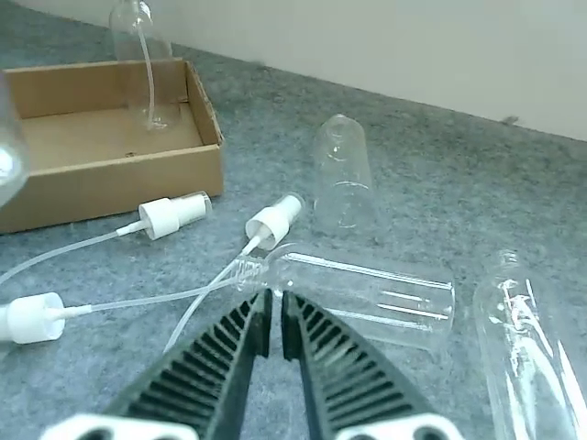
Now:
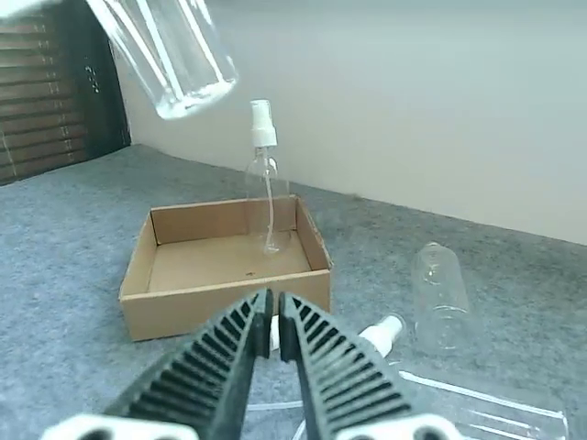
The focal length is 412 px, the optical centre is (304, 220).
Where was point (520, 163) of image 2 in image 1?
[437, 26]
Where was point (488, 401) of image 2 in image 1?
[383, 276]
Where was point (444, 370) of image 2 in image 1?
[342, 250]
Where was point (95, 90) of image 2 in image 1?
out of view
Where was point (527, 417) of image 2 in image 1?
[419, 290]
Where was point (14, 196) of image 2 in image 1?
out of view
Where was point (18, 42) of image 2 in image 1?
out of view
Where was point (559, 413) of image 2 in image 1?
[449, 285]
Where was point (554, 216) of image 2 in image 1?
[464, 88]
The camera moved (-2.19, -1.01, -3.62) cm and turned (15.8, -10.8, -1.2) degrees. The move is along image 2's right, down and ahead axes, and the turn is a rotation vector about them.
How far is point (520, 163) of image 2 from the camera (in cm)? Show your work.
Same point in image 1: (437, 26)
Lens distortion: small
Corrected for the turn = (437, 26) rotated by (-15.8, 10.8, 1.2) degrees = (516, 146)
Disparity in y = 146 - 163 = -17 px
Pixels from centre = 146 - 220 = -74 px
Depth = (focal length × move down - pixels from centre × move ahead) / disparity = (412 × (-1.01) - (-74) × (-3.62)) / (-17) = (-416.12 - 267.88) / (-17) = -684 / (-17) = 40.2 cm
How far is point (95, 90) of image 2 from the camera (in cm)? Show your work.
Same point in image 1: out of view, so can't triangulate
Depth ≈ 68.0 cm
